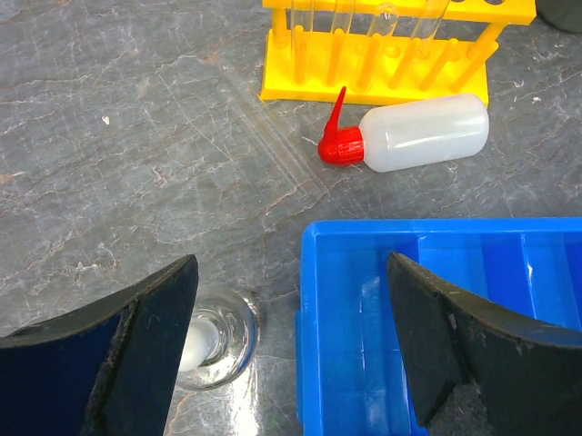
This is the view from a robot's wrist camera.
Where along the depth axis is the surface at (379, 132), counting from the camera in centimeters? 30.8 cm.
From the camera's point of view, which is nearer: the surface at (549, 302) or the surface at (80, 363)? The surface at (80, 363).
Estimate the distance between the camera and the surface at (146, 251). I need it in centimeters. 33.1 cm.
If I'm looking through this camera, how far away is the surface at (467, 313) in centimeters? 8.4 cm.
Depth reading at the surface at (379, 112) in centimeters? 31.6 cm.
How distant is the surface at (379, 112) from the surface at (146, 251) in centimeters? 24.8 cm.
